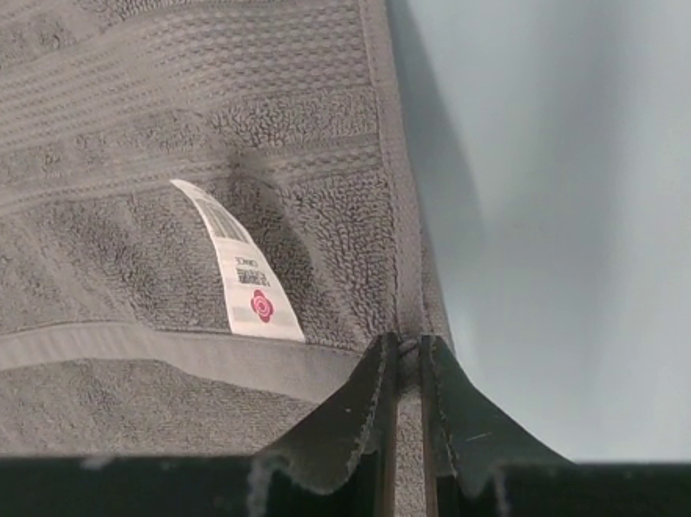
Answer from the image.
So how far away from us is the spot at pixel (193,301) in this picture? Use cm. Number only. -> 21.6
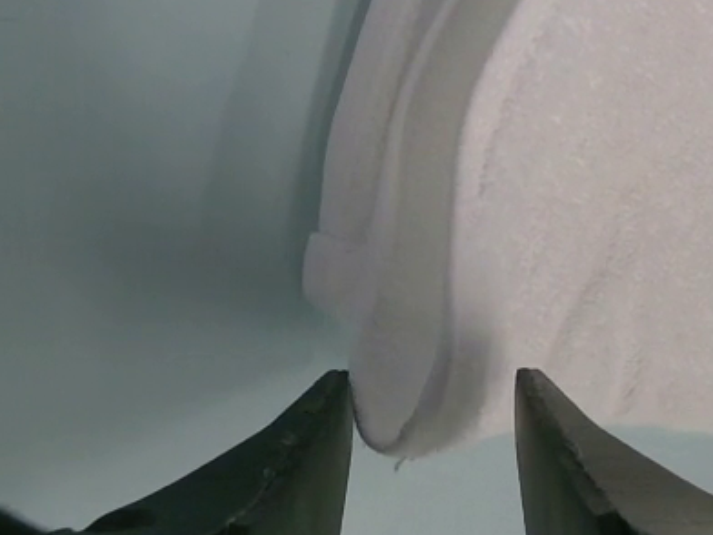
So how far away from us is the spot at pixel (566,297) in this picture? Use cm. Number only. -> 16.8
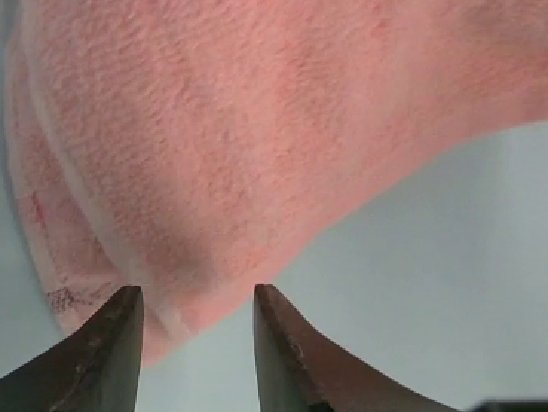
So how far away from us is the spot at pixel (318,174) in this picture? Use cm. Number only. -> 16.7
